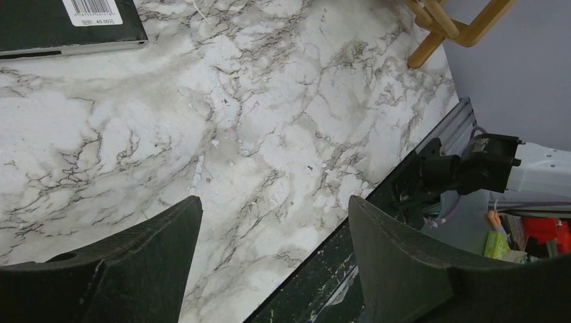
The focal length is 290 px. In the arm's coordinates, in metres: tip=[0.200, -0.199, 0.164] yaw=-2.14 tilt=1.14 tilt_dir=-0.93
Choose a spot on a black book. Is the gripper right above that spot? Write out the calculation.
Black book: at (48, 27)
Spot straight below the gripper: (177, 205)
Offset right in the picture ~ -0.104 m
Offset up in the picture ~ 0.123 m
Picture right, in the arm's axes = (cos(yaw), sin(yaw)) = (cos(-2.14), sin(-2.14)) = (-0.539, -0.842)
Picture up, in the arm's axes = (-sin(yaw), cos(yaw)) = (0.842, -0.539)
Move = offset right * picture right + offset up * picture up = -0.104 * (-0.539, -0.842) + 0.123 * (0.842, -0.539) = (0.160, 0.021) m
New position = tip + move = (0.200, -0.199) + (0.160, 0.021) = (0.360, -0.178) m
Length of the move = sqrt(0.160**2 + 0.021**2) = 0.161 m
Lined up (within 0.02 m)? 0.161 >= 0.02, so no
